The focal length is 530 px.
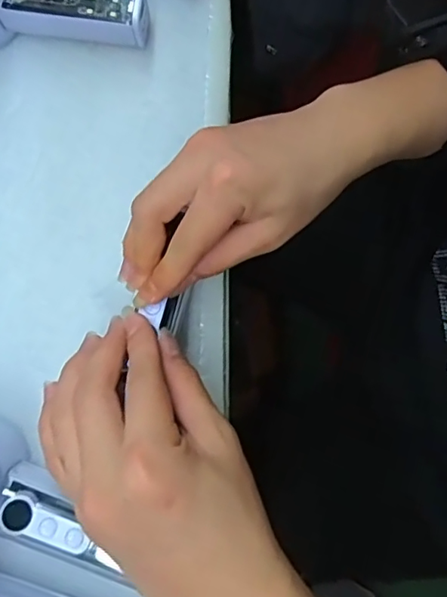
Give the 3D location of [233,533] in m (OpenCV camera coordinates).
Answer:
(0.006, 0.103, 0.260)

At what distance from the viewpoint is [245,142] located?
269 millimetres

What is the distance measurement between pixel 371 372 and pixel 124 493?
0.298m

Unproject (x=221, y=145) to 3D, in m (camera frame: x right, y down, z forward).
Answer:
(-0.001, -0.082, 0.268)

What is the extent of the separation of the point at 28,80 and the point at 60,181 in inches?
3.28

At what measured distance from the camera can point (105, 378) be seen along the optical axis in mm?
281

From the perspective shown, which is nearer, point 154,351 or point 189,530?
point 189,530

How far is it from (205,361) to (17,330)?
0.417 feet

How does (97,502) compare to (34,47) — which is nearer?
(97,502)

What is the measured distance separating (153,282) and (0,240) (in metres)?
0.143

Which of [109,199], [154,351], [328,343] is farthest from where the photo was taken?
[328,343]

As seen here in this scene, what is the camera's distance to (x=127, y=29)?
348 mm

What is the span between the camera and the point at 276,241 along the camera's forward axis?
0.296 metres

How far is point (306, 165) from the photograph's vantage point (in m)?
0.279

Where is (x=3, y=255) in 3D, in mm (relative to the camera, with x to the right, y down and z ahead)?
(-152, -33, 373)

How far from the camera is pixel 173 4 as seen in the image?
14.77 inches

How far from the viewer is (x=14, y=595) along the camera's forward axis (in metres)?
0.329

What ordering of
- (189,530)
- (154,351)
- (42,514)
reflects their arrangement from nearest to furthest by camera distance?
(189,530), (154,351), (42,514)

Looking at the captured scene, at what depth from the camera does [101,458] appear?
254 mm

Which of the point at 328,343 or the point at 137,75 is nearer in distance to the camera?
the point at 137,75

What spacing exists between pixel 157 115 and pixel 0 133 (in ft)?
0.384

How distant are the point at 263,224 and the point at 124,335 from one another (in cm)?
9.8

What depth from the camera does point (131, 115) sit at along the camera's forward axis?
0.369 meters
